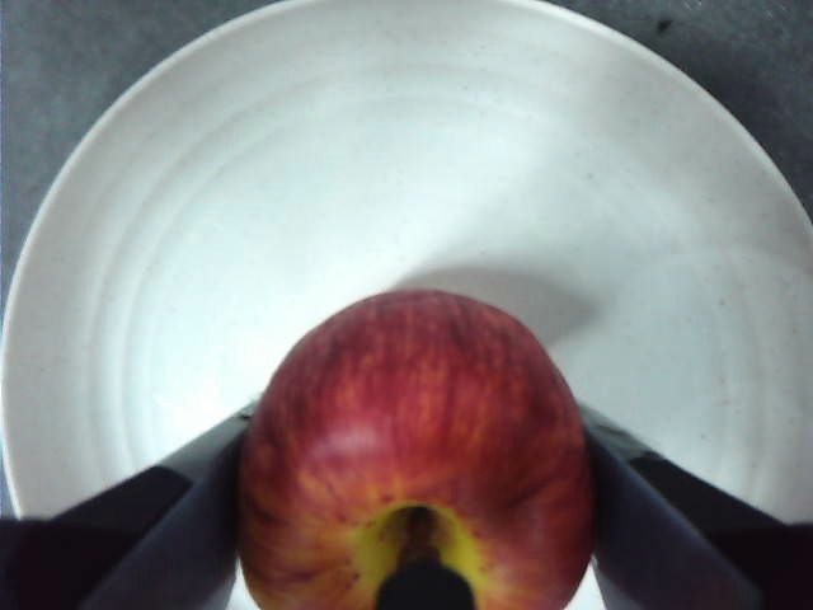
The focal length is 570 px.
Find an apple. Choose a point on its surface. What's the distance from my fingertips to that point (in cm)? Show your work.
Where the fingertips would meet: pixel (416, 413), depth ≈ 13.4 cm
Apple: pixel (416, 432), depth ≈ 8.3 cm
Forward = object depth - fingertip depth = 8.3 - 13.4 = -5.1 cm
Right of the fingertips ≈ 0.0 cm
Down from the fingertips ≈ -0.7 cm
Distance = √(forward² + right² + down²) = √((-5.1)² + 0.0² + (-0.7)²) = 5.1 cm
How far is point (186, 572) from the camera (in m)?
0.091
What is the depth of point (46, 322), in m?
0.144
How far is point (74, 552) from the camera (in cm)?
6.5
